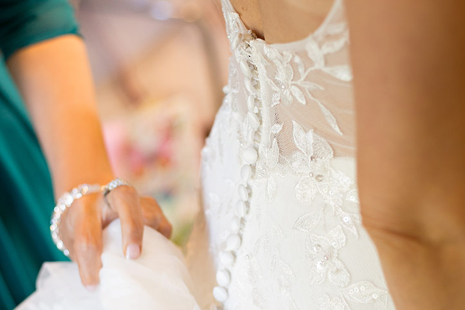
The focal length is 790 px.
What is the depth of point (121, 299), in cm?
55.2
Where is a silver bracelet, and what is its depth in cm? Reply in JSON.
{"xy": [63, 207], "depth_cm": 71.3}
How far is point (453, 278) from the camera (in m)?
0.395
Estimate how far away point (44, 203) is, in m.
0.866
